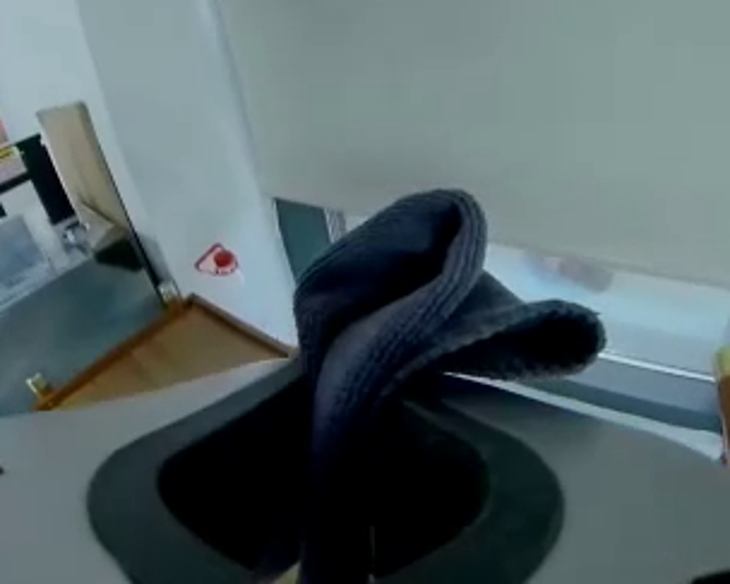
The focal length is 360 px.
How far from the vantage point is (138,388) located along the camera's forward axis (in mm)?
444

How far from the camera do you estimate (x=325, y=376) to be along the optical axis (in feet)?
0.322

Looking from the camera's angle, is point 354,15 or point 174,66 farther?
point 174,66

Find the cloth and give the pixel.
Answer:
(385, 308)

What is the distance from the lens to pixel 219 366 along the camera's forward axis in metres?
0.471

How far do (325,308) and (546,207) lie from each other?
0.326 metres

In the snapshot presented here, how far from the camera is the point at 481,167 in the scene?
1.189ft

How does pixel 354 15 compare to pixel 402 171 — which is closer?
pixel 354 15

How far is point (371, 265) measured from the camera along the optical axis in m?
0.104

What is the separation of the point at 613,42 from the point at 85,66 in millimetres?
625

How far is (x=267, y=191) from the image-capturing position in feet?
2.053

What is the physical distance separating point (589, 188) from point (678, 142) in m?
0.091

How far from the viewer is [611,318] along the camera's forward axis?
649 millimetres

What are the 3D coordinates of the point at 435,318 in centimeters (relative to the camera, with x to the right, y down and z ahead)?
(1.7, 0.7, 9.0)

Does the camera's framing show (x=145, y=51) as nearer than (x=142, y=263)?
Yes

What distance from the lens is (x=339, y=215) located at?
82.6 cm

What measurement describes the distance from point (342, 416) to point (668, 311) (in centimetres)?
72.1

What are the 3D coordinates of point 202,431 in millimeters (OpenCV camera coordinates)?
(-32, 29, 71)
